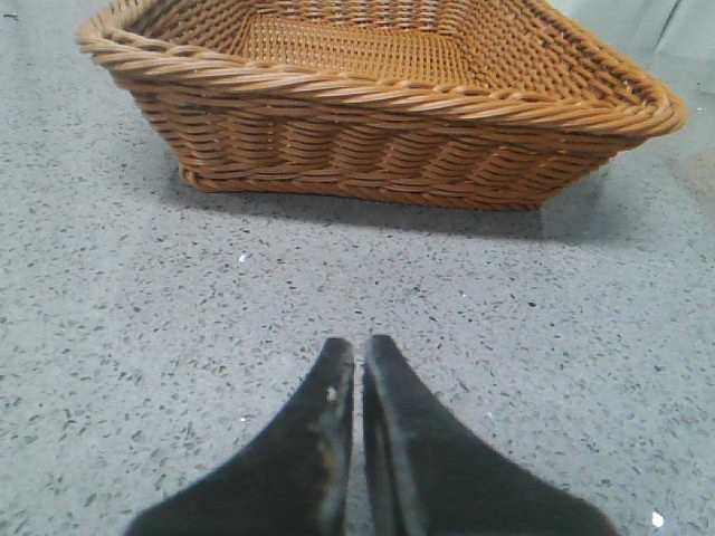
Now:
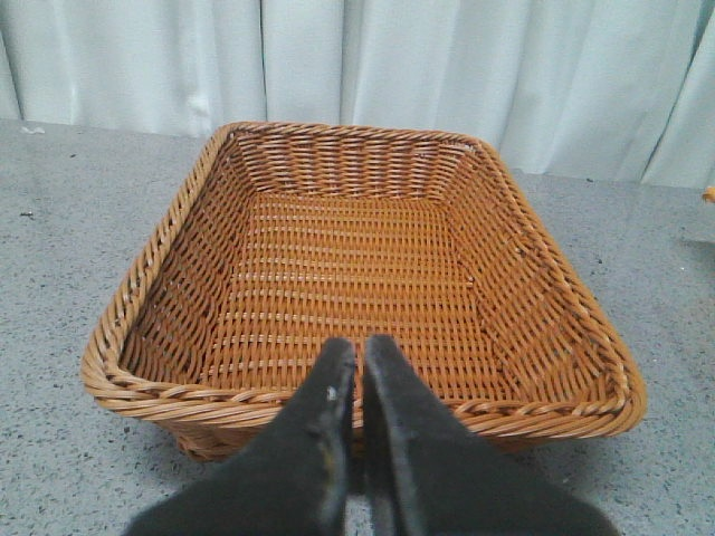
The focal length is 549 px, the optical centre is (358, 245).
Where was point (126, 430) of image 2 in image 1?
[125, 165]
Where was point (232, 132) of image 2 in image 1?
out of view
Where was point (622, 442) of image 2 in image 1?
[643, 212]
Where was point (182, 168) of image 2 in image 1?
out of view
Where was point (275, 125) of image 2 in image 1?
out of view
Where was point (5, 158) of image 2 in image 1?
out of view
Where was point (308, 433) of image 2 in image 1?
on the gripper
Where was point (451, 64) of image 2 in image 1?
out of view
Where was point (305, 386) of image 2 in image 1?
on the gripper
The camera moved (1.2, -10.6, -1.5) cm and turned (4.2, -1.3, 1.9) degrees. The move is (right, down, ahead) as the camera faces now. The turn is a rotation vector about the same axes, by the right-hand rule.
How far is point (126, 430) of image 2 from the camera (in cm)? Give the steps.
In image 1: (125, 165)
Lens distortion: small
Without the rotation = (125, 165) rotated by (-4.2, 1.3, -1.9) degrees = (139, 214)
Disparity in y = 214 - 430 = -216 px
Pixels from centre = 214 - 245 = -31 px
Depth = (focal length * move down - pixels from centre * move ahead) / disparity = (549 * (-10.6) - (-31) * (-1.5)) / (-216) = (-5819.4 - 46.5) / (-216) = -5865.9 / (-216) = 27.2 cm
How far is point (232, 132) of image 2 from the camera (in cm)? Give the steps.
In image 1: out of view, so can't triangulate
Depth ≈ 47.4 cm
